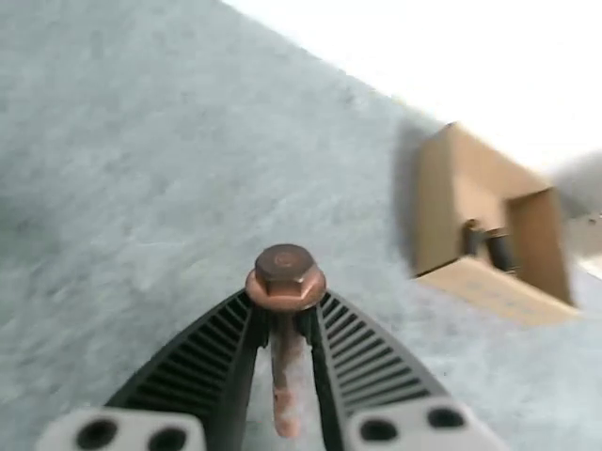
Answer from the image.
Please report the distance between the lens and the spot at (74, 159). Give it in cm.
Approx. 26.0 centimeters.

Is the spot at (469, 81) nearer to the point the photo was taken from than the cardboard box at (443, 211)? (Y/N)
N.

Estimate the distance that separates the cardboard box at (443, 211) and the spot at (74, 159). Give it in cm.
Approx. 28.2 centimeters.

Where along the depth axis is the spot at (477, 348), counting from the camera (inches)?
Approx. 14.5 inches.

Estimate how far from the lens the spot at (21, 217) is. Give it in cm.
Approx. 23.1 centimeters.

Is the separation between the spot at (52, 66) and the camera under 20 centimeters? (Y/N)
N.

